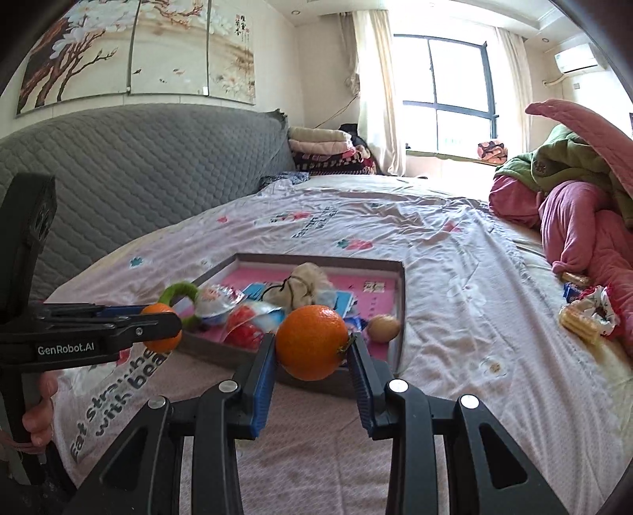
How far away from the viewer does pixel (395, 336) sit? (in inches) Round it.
9
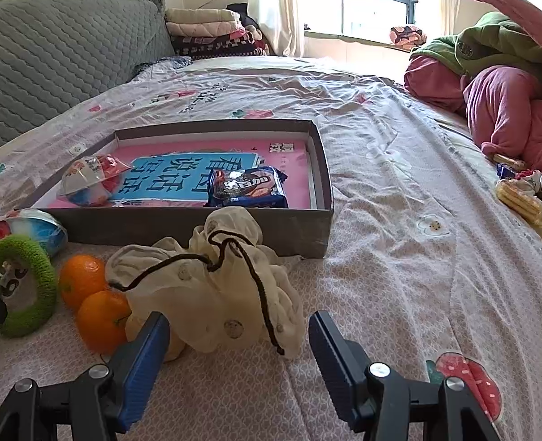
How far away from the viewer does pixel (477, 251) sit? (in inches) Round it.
8
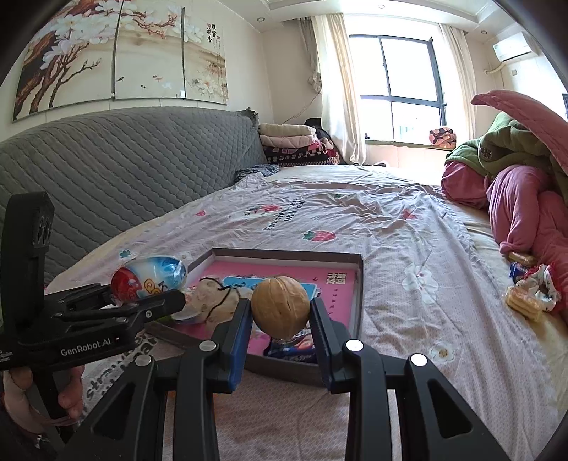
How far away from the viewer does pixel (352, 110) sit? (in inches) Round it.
83
